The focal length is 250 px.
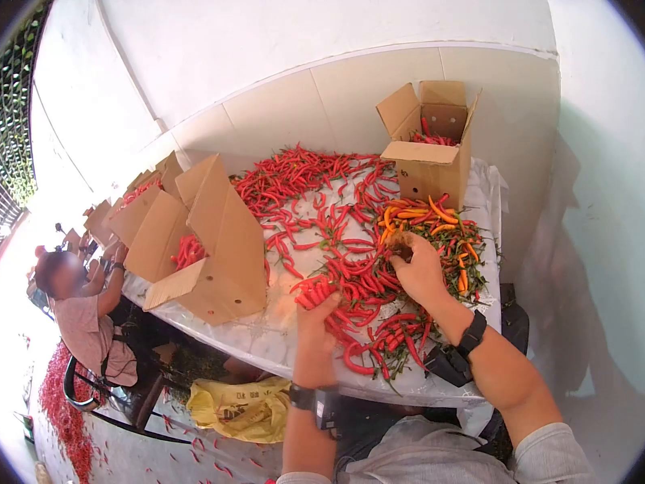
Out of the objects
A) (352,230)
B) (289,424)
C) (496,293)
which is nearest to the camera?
(289,424)

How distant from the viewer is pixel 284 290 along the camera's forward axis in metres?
0.52

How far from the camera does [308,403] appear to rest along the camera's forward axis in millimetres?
309

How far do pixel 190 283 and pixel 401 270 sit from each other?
1.019 feet

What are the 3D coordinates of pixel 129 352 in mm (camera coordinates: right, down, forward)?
(-860, 481, 765)

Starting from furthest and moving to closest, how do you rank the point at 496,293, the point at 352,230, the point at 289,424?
the point at 352,230 → the point at 496,293 → the point at 289,424

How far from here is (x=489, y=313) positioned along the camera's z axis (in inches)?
13.38

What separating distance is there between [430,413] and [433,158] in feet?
1.62

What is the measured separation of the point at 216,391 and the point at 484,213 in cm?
112.1

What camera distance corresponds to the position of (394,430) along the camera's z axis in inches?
14.47

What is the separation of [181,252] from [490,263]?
626 mm

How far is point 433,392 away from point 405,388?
4.5 cm

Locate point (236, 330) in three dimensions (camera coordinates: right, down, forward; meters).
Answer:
(-0.186, 0.188, 0.487)

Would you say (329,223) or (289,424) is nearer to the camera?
(289,424)

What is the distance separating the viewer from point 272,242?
63.8 cm

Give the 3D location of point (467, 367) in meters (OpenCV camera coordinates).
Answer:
(0.201, 0.172, 0.269)

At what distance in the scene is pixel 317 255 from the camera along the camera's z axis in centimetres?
56.6

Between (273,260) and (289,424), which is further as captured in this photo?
(273,260)

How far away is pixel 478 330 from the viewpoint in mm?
262

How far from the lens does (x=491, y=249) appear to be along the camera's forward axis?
1.397 ft

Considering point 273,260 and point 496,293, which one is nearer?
point 496,293

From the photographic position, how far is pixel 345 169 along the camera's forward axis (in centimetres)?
78.6

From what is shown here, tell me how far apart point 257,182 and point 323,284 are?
24.82 inches
